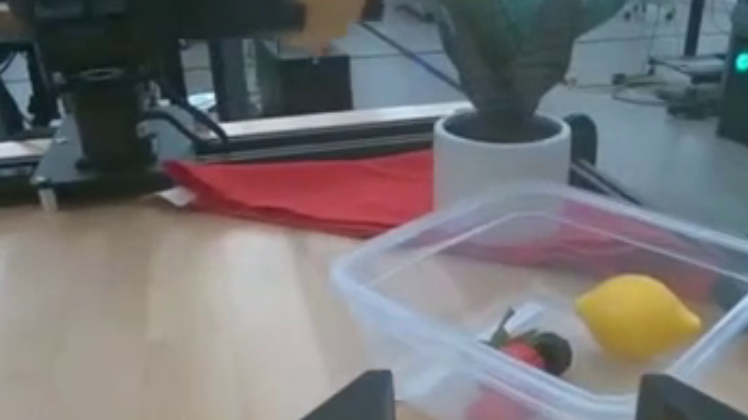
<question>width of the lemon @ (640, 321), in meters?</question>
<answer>0.05 meters, roughly.</answer>
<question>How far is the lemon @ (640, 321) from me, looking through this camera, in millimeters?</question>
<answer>About 364 millimeters from the camera.</answer>
